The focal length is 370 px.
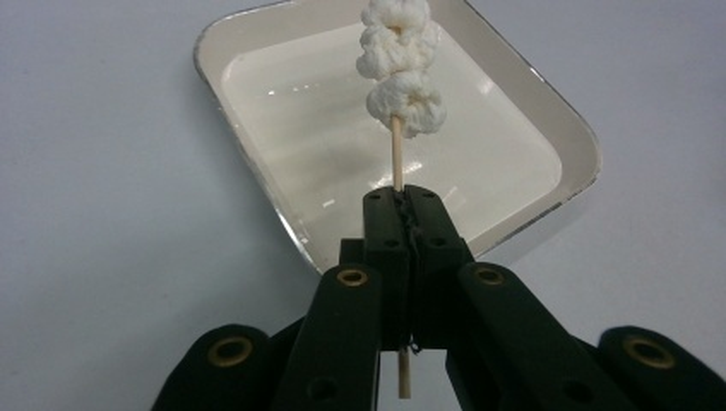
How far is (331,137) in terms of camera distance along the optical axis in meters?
0.17

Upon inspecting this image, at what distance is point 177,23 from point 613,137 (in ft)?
0.79

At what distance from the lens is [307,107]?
176 millimetres

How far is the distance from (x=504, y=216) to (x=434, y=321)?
0.10 meters

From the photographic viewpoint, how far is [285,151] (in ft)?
0.53

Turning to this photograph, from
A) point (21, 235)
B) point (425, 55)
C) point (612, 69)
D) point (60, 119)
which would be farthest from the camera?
point (612, 69)

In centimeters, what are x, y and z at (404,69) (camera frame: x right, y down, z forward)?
(1.2, -3.9, 10.6)

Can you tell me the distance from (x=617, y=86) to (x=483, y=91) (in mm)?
96

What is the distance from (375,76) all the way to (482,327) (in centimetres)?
7.6

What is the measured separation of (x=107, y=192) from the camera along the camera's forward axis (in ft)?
0.47

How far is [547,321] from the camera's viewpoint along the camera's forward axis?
0.06 metres

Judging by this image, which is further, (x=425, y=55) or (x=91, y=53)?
(x=91, y=53)

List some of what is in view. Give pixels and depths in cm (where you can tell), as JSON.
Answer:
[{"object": "skewer", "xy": [394, 154]}, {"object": "white enamel tray", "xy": [559, 144], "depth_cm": 18.7}]

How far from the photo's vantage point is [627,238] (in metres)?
0.17

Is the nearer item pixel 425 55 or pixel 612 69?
pixel 425 55

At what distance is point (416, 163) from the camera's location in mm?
172

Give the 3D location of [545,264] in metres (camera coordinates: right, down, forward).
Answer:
(0.079, 0.025, 0.160)

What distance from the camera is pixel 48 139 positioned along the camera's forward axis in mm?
148
